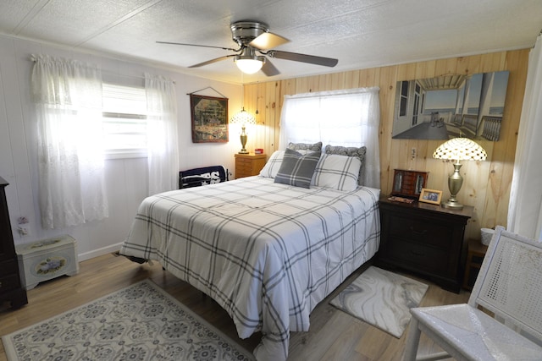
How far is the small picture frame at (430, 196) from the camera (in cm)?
270.1
